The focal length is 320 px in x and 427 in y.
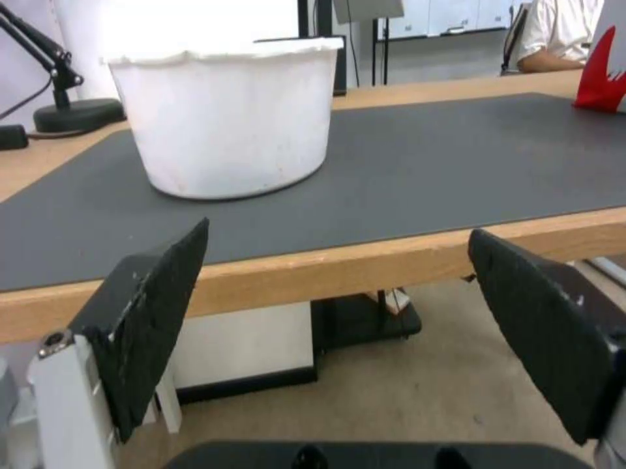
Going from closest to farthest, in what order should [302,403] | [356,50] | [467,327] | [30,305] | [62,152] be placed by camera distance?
1. [30,305]
2. [62,152]
3. [302,403]
4. [467,327]
5. [356,50]

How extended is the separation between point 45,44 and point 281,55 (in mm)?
582

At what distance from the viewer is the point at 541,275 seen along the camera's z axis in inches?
3.36

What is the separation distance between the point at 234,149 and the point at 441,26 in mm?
3033

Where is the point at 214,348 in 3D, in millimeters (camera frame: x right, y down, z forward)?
(-340, 292, 1090)

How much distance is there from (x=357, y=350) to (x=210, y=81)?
44.51 inches

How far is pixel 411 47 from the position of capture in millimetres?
2871

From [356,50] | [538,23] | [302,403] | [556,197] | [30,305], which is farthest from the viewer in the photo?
[356,50]

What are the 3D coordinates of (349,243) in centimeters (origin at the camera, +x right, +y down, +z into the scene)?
(2.9, 0.4, 24.4)

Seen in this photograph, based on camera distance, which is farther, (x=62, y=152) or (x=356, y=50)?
(x=356, y=50)

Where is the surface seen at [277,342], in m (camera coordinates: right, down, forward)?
(-0.124, 0.281, 1.111)

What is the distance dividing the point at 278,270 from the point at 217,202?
4.18 inches

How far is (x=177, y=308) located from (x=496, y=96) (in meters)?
0.712

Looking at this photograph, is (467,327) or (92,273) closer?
(92,273)

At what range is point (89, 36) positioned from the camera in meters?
0.724

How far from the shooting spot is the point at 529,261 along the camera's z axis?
3.56 inches

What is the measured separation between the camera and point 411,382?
113.6cm

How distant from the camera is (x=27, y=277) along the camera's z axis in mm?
228

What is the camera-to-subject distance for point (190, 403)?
1.115 metres

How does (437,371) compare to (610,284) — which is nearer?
(437,371)

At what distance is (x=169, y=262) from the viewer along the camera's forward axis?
0.321 ft

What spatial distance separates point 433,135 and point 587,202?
199mm

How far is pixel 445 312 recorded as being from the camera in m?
1.392
